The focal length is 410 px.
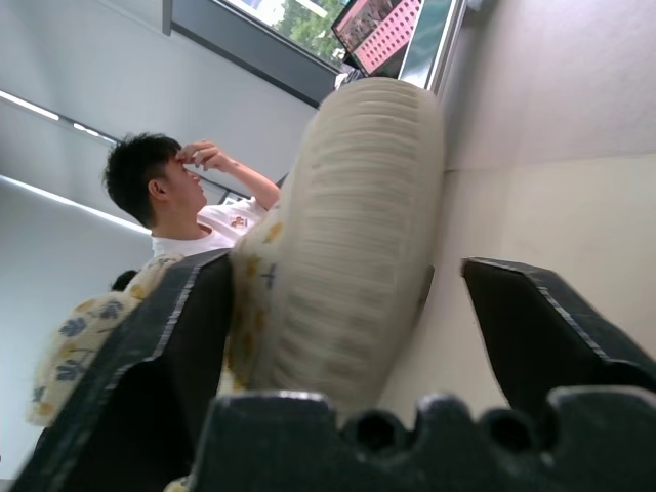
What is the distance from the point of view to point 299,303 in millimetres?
80

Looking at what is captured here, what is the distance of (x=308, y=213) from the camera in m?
0.084

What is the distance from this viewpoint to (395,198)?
0.273ft

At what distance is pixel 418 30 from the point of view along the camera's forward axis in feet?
1.516

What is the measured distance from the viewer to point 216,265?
0.081m

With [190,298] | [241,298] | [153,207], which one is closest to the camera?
[190,298]

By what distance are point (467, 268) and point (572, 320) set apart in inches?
1.11

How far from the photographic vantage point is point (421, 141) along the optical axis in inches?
3.45

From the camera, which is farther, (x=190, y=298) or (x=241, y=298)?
(x=241, y=298)

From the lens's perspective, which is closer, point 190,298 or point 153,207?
point 190,298

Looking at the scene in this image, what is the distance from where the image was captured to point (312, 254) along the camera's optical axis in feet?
0.265

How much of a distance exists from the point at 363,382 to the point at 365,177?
0.041 meters

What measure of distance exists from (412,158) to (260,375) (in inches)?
2.19

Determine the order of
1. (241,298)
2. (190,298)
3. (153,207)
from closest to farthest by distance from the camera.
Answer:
(190,298) < (241,298) < (153,207)

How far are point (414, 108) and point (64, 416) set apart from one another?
0.280 feet

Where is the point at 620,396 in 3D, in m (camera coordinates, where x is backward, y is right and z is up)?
(-0.053, 0.039, -0.020)

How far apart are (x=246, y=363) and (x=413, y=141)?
0.196 feet

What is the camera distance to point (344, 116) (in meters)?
0.089

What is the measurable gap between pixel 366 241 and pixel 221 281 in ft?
0.101

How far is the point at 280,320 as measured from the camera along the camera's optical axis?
0.269 ft

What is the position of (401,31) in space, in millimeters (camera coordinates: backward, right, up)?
(-643, 121, 344)

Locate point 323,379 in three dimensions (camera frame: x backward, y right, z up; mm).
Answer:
(-77, 0, -25)

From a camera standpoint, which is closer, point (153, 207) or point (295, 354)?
point (295, 354)
